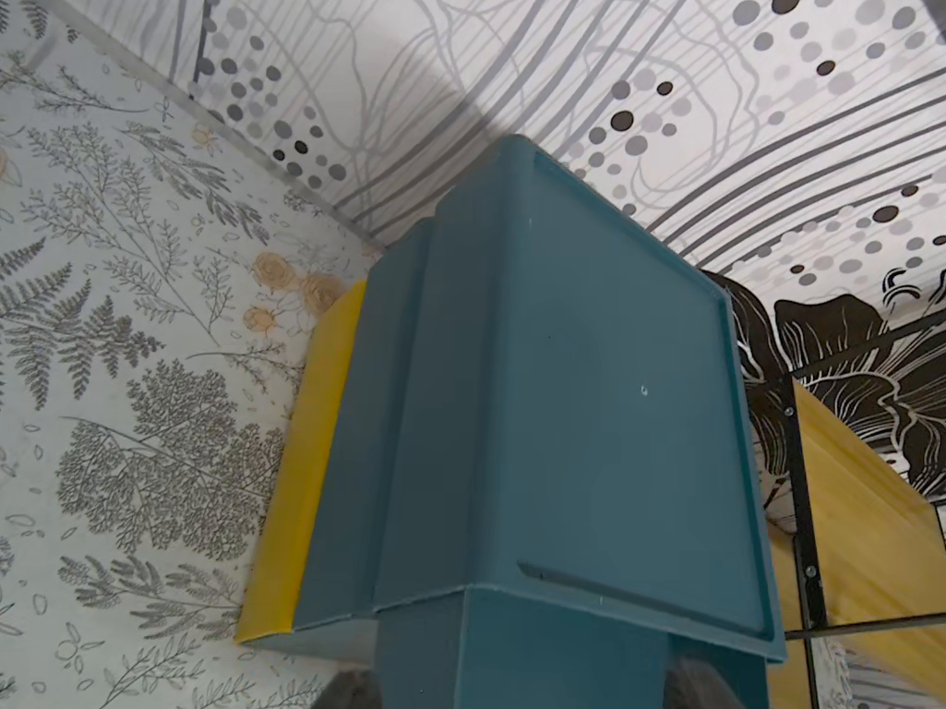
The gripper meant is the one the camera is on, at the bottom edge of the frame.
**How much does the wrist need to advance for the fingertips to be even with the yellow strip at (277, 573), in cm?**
17.9 centimeters

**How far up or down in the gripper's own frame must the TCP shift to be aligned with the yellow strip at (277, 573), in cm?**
down by 16.3 centimeters

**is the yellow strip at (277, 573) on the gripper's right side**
no

